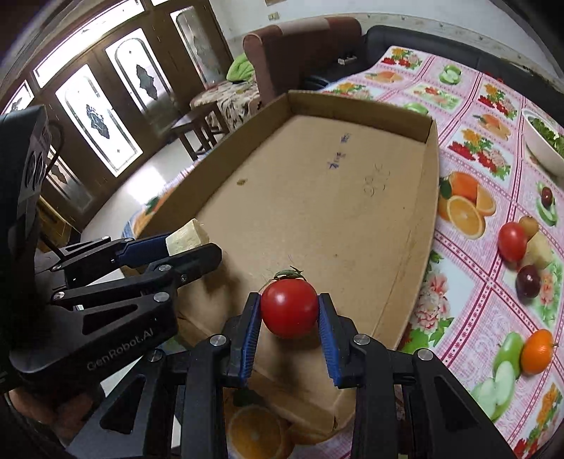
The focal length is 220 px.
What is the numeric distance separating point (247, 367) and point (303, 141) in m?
0.241

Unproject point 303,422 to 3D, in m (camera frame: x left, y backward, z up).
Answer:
(-0.007, -0.075, -0.083)

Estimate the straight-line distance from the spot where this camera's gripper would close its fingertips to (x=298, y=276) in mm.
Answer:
17

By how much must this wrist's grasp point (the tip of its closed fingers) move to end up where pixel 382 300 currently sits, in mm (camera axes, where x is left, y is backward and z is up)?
(-63, -5, -2)

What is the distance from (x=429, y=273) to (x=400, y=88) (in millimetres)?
362

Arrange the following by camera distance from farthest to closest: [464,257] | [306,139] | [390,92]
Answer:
[390,92] → [306,139] → [464,257]

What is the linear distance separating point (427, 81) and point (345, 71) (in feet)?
3.475

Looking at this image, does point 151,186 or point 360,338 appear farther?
point 151,186

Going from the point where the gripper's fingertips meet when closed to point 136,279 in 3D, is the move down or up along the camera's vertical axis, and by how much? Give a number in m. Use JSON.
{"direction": "up", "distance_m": 0.020}

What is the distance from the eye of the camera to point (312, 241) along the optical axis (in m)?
0.167

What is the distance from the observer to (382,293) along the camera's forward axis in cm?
13.6

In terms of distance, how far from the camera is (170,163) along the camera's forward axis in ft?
6.945

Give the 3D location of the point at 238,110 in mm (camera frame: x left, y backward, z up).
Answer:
(393, -1478, 1065)

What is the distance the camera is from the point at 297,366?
0.123 metres

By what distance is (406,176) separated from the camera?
0.606ft

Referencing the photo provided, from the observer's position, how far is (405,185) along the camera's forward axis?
0.587ft

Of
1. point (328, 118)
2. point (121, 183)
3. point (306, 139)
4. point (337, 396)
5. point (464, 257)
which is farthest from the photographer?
point (121, 183)

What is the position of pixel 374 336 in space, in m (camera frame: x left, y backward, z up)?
(-0.055, -0.122, -0.059)

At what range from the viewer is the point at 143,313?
6.4cm

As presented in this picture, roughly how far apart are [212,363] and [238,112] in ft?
6.055

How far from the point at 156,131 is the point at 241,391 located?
10.546 ft

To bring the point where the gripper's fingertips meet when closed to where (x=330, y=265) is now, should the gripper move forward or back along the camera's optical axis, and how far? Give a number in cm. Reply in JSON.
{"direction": "forward", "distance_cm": 2.4}

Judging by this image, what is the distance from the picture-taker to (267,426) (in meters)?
0.102

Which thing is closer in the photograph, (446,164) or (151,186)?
(446,164)

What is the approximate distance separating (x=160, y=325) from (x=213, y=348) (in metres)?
0.023

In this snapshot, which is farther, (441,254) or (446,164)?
(446,164)

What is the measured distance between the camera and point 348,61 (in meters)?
1.079
